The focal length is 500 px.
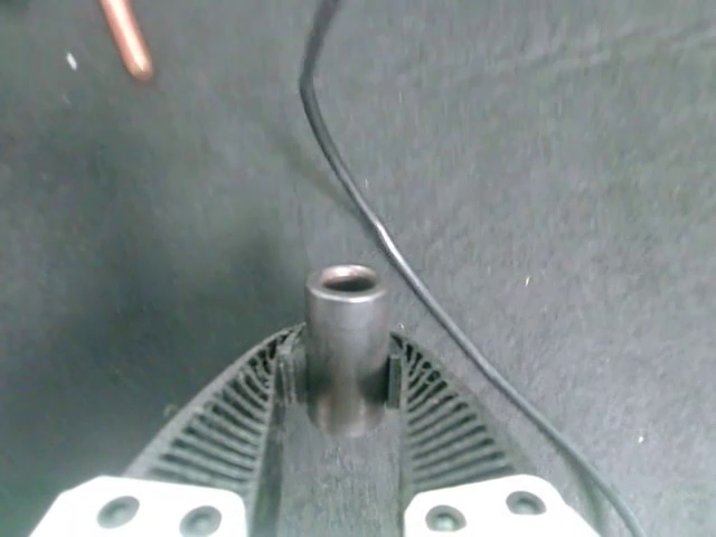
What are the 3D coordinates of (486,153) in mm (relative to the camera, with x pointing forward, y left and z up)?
(173, -39, 39)

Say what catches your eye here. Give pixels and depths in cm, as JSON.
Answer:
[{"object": "dark sleeve", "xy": [347, 304], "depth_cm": 10.6}]

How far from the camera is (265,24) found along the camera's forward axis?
0.18 meters

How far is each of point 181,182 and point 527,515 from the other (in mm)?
153

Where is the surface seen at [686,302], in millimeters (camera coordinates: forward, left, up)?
(163, -101, -11)

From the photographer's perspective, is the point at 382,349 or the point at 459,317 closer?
the point at 382,349

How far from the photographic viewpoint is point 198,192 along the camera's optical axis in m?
0.18

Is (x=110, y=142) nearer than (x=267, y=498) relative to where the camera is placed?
No

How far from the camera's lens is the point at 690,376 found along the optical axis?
0.16 m

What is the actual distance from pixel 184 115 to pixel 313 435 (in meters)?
0.12

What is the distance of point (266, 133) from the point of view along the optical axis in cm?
17.9

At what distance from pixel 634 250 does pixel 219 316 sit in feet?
0.46

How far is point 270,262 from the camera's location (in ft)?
0.57

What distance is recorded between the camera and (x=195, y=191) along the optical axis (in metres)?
0.18

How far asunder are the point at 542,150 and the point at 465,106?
30 mm

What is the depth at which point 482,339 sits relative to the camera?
16.5cm

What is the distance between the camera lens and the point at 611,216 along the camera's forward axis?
0.550 feet

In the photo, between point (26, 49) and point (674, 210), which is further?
point (26, 49)
